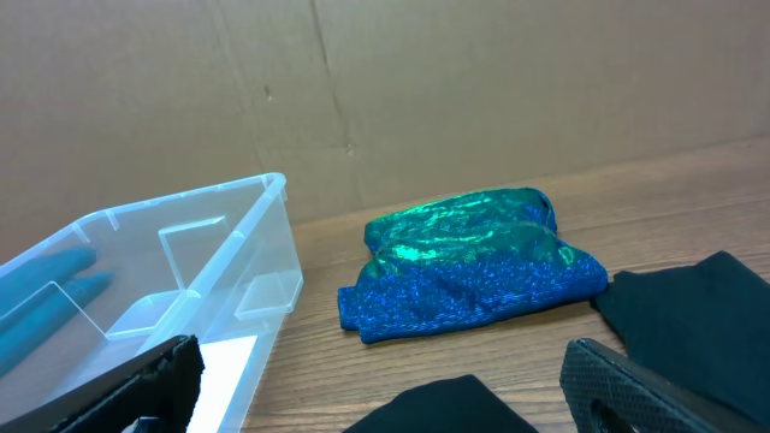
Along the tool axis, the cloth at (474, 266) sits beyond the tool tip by 24.6 cm.
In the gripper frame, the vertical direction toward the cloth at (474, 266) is down.
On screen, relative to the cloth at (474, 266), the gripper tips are lower.
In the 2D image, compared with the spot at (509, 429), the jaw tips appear higher.
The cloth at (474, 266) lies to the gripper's right.
